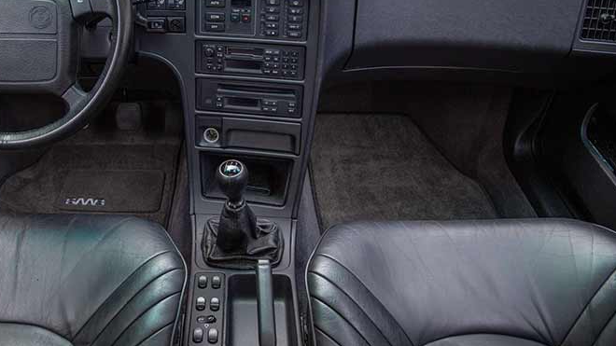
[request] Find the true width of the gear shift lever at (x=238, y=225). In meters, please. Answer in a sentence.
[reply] The true width of the gear shift lever at (x=238, y=225) is 0.12 m.
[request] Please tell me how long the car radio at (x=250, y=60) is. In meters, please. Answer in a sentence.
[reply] The true length of the car radio at (x=250, y=60), not its pixel size, is 0.19 m.
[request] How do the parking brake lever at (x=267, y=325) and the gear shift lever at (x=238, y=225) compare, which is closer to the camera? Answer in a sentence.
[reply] Between the parking brake lever at (x=267, y=325) and the gear shift lever at (x=238, y=225), the one more in the foreground is the parking brake lever.
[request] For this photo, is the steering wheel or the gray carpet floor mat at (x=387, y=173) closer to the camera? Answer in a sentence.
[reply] Between the steering wheel and the gray carpet floor mat at (x=387, y=173), the one more in the foreground is the steering wheel.
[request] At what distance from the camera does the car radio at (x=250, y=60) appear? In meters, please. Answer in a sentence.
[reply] By my estimate, the car radio at (x=250, y=60) is 1.34 m from the camera.
